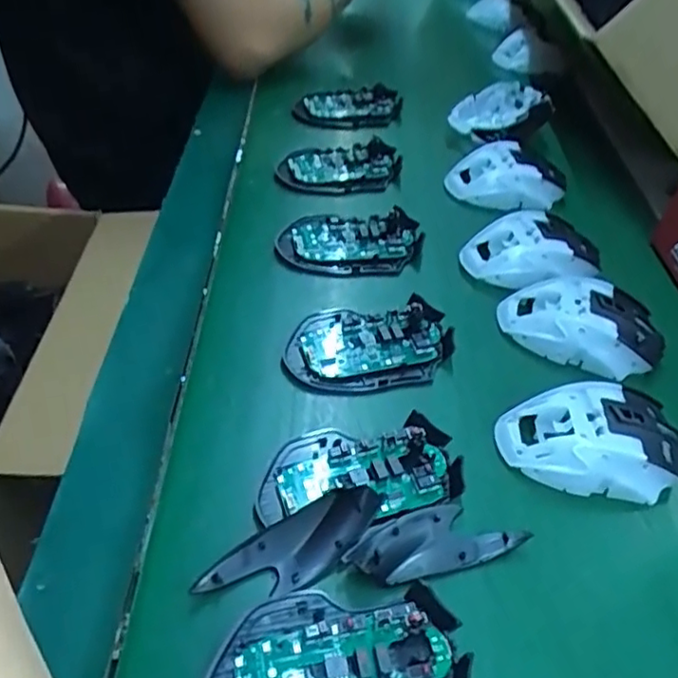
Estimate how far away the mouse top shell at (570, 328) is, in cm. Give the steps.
Endpoints: (500, 302), (663, 353)
Actual size: about 12.3 cm
Size in pixels = sqrt((663 - 500)^2 + (353 - 302)^2) = 171 px
Focal length: about 630 px
Depth = focal length * actual size / size in pixels = 630 * 12.3 / 171 = 45.3 cm
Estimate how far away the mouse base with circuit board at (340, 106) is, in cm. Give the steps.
Endpoints: (291, 111), (402, 103)
Actual size: about 11.6 cm
Size in pixels = sqrt((402 - 291)^2 + (111 - 103)^2) = 111 px
Depth = focal length * actual size / size in pixels = 630 * 11.6 / 111 = 65.8 cm
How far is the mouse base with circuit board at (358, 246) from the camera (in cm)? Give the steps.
Endpoints: (275, 252), (423, 236)
Actual size: about 11.9 cm
Size in pixels = sqrt((423 - 275)^2 + (252 - 236)^2) = 149 px
Depth = focal length * actual size / size in pixels = 630 * 11.9 / 149 = 50.3 cm
